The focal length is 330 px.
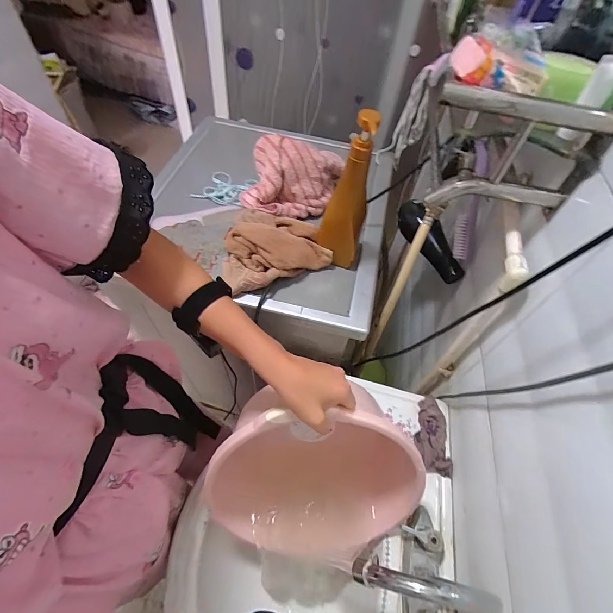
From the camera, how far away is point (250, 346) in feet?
1.168

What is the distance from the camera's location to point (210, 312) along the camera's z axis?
1.166ft

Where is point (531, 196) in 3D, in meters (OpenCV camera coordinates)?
(0.314, -0.153, 0.458)

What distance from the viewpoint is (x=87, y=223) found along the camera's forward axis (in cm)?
27.2

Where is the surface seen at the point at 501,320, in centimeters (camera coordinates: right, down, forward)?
(33.0, 2.3, 55.5)

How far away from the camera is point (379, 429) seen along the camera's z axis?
40.4 cm

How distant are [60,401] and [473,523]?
2.212 feet

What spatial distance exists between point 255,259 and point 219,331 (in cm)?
31.9

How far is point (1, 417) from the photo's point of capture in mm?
223

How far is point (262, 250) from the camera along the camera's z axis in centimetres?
64.0

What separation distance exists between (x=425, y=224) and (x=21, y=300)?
0.582 metres

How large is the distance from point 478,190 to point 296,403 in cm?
39.2

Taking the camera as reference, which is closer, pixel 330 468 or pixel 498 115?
pixel 498 115

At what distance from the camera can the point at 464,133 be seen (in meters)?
0.416

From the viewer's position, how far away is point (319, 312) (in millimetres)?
620

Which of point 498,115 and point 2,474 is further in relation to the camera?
point 498,115

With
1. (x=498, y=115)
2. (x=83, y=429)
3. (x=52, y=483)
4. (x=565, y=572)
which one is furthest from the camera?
(x=565, y=572)

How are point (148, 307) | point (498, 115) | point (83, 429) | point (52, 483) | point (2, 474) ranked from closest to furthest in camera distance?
point (2, 474), point (52, 483), point (83, 429), point (498, 115), point (148, 307)

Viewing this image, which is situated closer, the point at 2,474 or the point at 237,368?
the point at 2,474

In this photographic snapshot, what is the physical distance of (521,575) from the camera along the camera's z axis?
0.522m

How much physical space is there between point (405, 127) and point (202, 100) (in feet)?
2.660

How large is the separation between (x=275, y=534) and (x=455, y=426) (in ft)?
1.304

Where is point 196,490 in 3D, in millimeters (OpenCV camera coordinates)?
(-189, 317, 563)
